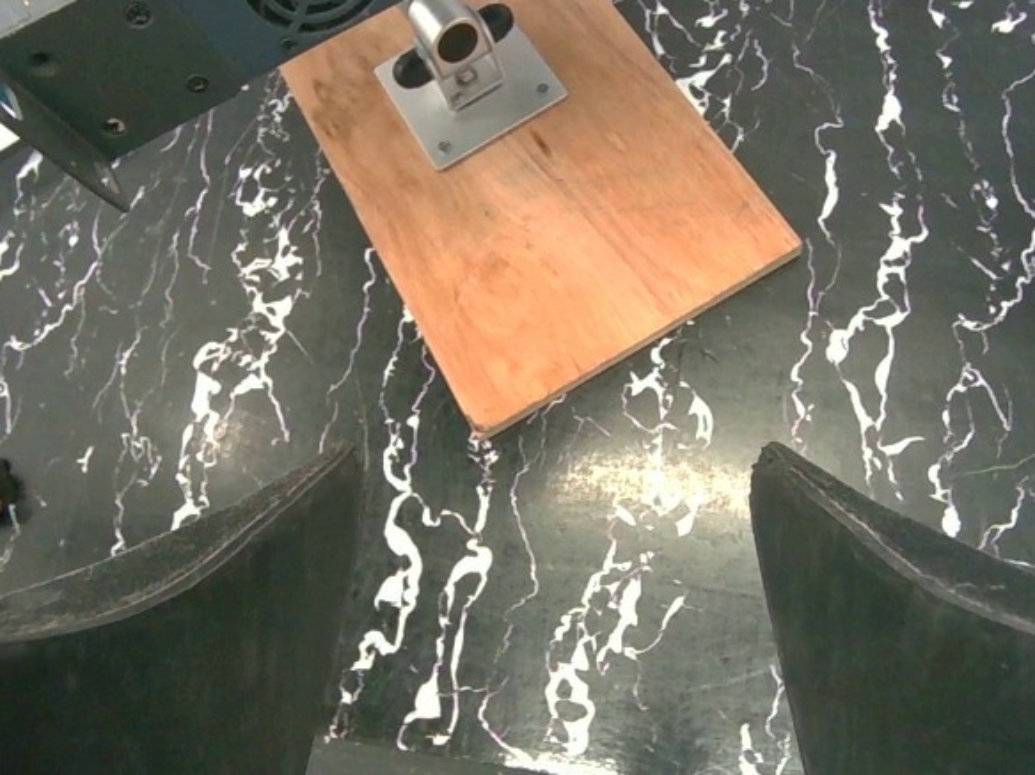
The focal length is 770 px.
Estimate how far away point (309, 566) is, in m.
0.116
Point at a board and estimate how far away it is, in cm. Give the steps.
Pixel: (599, 226)
Endpoints: (378, 255), (674, 83)
Size in pixels = √((674 − 378)² + (255 − 83)²) = 342 px
Real size ≈ 22.0 cm
Distance from the camera = focal length × real size / size in pixels = 770 × 22.0 / 342 = 49.5 cm
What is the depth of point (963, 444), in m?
0.415
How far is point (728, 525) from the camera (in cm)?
41.8
